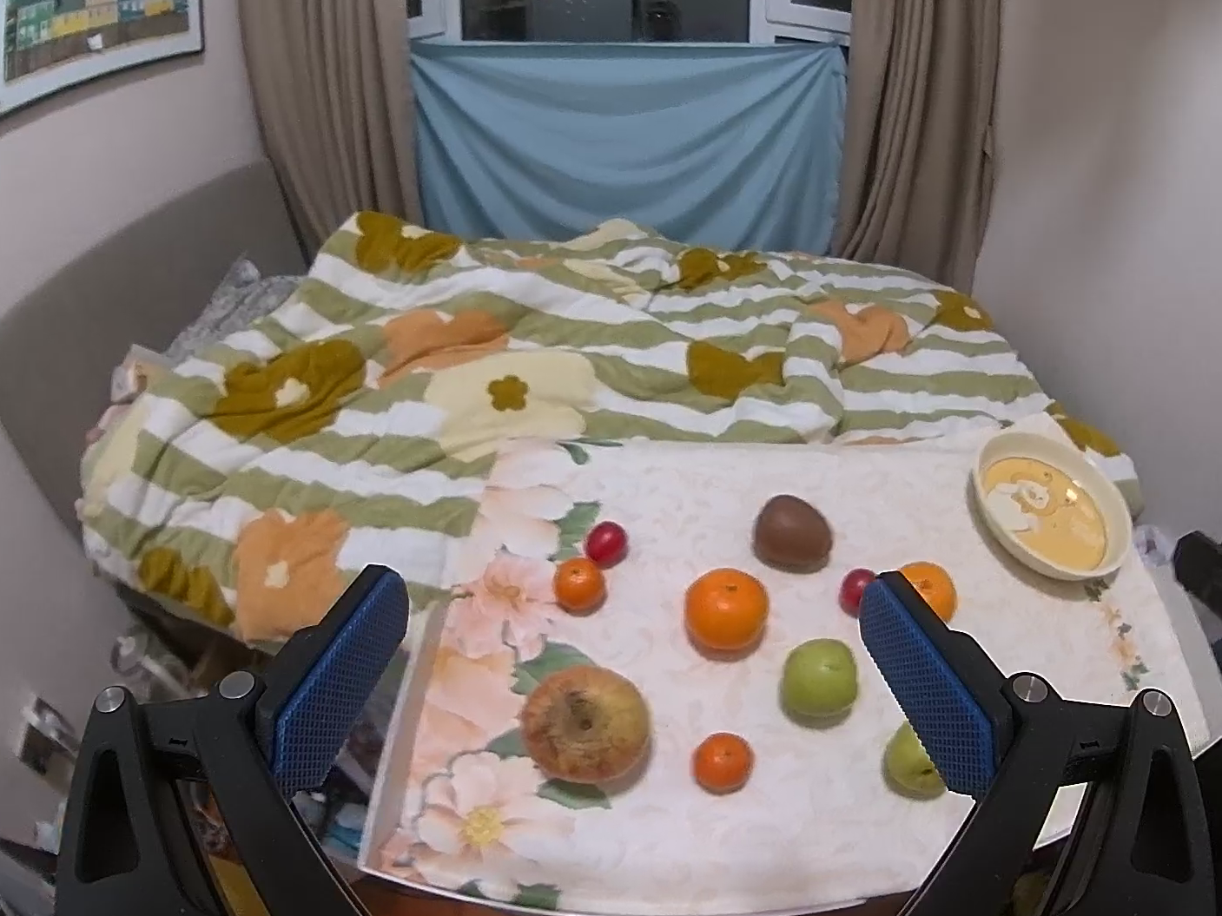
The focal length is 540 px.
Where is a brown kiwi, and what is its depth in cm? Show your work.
Pixel: (791, 531)
Endpoints: (783, 570), (804, 501)
Size in pixels = √((804 − 783)² + (570 − 501)²) = 72 px
Actual size ≈ 5.6 cm
Depth = focal length × actual size ÷ size in pixels = 540 × 5.6 ÷ 72 = 42.0 cm
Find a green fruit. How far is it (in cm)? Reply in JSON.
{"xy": [817, 680], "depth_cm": 28.1}
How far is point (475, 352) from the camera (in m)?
0.937
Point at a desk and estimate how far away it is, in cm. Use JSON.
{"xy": [729, 858], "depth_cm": 22.7}
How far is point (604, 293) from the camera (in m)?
1.082
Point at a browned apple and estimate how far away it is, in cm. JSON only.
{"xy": [584, 721], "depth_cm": 25.3}
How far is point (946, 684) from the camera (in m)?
0.071
